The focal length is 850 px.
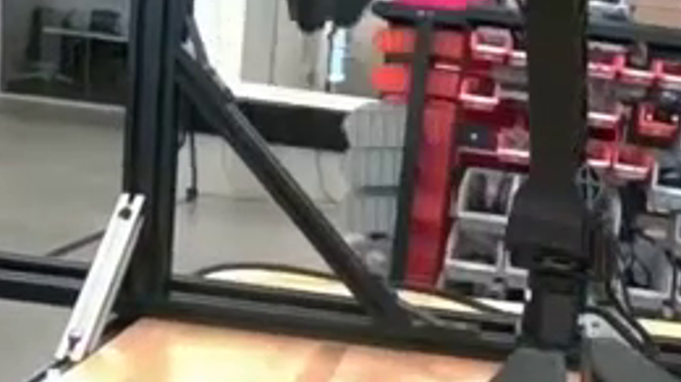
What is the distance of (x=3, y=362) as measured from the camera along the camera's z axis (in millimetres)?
2773

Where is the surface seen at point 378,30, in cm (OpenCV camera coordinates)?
(14.1, -54.5, 292.5)

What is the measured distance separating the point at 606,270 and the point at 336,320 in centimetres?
24.0

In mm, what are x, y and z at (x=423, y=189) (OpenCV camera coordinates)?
(265, -3, 2644)

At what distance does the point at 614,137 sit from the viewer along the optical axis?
88.71 inches

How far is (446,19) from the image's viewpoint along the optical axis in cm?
256.1

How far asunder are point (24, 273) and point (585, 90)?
521 millimetres

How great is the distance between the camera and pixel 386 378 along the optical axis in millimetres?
669

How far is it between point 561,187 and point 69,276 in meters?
0.447

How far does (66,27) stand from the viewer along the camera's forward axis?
16.431ft

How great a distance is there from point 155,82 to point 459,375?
0.347m

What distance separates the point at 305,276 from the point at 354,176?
80.38 inches

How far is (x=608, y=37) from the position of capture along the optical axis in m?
2.220

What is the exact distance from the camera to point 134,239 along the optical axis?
2.447 feet

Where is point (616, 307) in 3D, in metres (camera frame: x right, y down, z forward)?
(0.248, 0.105, 0.729)

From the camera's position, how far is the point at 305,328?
75.1cm

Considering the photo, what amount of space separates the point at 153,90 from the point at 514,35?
1.755m

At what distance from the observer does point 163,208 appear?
0.760 meters
